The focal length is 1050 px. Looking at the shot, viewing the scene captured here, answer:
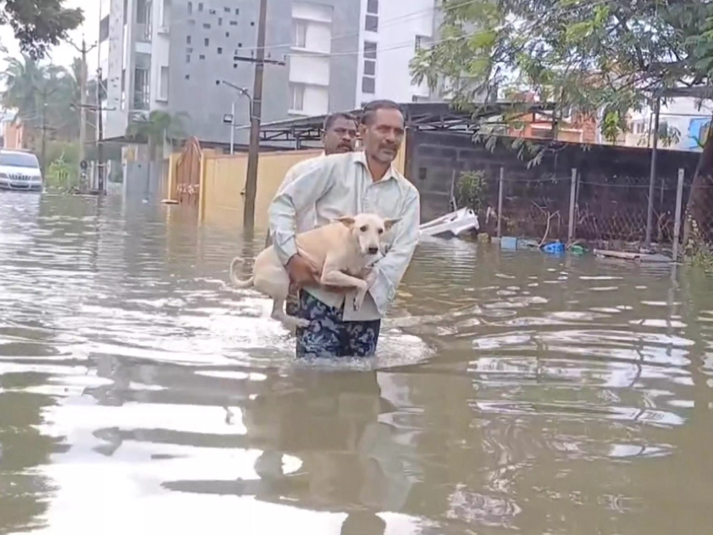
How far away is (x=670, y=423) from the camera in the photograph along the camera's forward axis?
4.57 meters

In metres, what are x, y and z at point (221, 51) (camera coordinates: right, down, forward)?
(-6.05, -9.66, 47.46)

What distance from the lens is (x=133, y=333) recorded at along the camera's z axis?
21.7 feet

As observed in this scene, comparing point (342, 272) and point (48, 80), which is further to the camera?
point (48, 80)

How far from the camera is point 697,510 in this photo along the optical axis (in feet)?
11.0

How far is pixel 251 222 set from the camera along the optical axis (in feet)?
77.6

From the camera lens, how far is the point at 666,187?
1974cm

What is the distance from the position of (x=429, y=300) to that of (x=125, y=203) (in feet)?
92.8

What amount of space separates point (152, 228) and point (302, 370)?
14.4 m

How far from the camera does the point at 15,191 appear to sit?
40072 millimetres

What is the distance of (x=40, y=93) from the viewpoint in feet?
239

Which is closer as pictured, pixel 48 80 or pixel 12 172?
pixel 12 172

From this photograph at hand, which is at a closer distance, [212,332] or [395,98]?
[212,332]

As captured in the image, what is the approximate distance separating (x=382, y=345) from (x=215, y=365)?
123 cm

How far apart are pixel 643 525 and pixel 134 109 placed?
1930 inches

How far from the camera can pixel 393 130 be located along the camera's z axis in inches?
204

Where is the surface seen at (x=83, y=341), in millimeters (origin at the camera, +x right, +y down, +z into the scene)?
(-1609, 436, 6259)

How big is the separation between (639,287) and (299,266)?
6.55 m

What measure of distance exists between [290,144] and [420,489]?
35.4 meters

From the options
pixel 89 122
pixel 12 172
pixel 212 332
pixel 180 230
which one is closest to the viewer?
pixel 212 332

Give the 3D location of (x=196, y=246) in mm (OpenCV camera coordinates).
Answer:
(-2273, -296, 15036)

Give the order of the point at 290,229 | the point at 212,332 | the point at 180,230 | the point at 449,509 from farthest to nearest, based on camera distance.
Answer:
1. the point at 180,230
2. the point at 212,332
3. the point at 290,229
4. the point at 449,509

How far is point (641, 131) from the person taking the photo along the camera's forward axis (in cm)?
3148
